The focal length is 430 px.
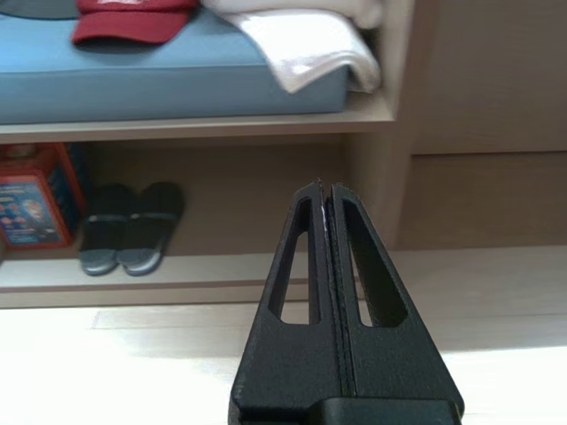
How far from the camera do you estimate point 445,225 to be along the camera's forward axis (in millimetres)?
1071

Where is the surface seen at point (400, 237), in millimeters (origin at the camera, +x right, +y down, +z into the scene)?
(288, 59, 1041)

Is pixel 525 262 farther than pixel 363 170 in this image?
Yes

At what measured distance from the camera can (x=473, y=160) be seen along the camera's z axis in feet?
4.117

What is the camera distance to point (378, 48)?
0.711 metres

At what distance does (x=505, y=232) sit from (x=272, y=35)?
2.537ft

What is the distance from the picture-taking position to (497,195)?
1143 mm

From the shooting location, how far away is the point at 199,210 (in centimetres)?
102.9

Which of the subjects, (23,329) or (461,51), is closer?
(23,329)

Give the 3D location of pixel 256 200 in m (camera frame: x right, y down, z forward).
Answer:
(-0.065, -0.031, 1.050)

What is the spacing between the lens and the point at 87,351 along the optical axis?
840 millimetres

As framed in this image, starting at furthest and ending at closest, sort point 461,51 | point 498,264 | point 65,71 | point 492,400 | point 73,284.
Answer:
1. point 461,51
2. point 498,264
3. point 73,284
4. point 492,400
5. point 65,71

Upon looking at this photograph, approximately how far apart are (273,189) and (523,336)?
0.636 metres

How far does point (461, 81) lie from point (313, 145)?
0.433 m

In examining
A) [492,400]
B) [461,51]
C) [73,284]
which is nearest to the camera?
[492,400]

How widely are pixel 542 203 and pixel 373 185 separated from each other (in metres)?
0.610

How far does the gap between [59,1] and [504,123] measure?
3.743 feet

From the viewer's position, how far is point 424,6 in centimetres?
53.3

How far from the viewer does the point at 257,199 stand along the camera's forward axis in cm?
105.4

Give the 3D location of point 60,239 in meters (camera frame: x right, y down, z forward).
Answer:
(-0.484, 0.059, 0.930)

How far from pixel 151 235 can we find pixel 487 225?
0.810 metres

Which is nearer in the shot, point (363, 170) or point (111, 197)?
point (363, 170)

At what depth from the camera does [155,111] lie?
64.4cm
